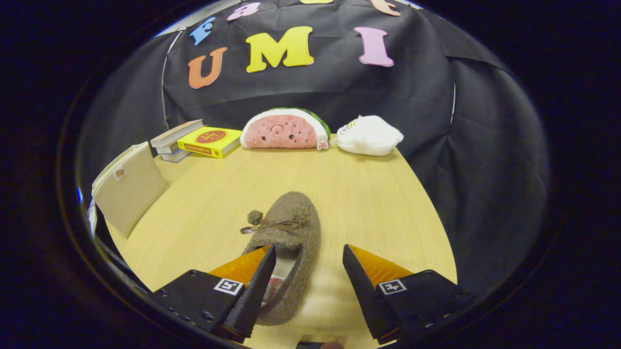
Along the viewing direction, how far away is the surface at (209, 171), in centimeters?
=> The depth is 41.5 cm.
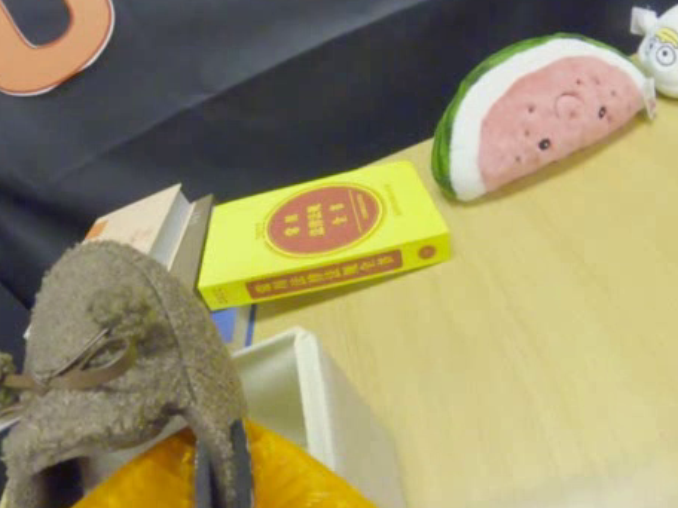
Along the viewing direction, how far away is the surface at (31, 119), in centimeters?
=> The depth is 69.7 cm.
